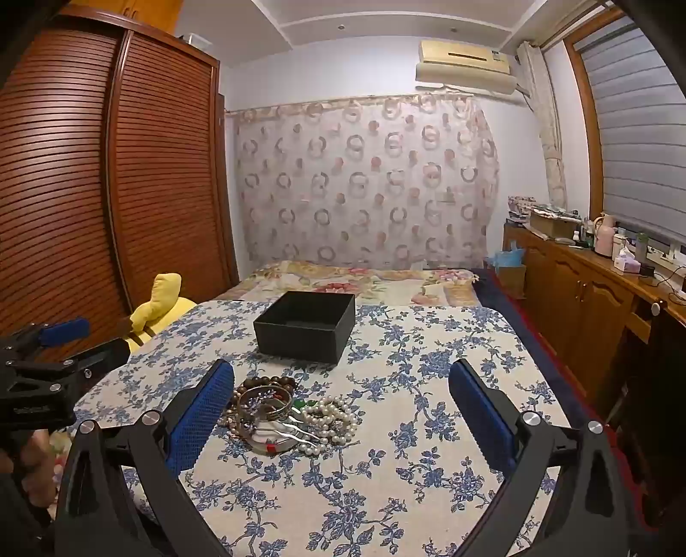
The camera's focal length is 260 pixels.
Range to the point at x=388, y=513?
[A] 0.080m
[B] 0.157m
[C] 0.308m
B

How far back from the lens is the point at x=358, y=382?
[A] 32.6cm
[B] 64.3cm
A

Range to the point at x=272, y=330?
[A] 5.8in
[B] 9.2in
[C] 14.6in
C

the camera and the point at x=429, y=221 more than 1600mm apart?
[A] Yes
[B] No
A

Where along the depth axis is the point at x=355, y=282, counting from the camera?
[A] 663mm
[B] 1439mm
B

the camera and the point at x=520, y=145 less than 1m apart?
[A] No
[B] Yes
A

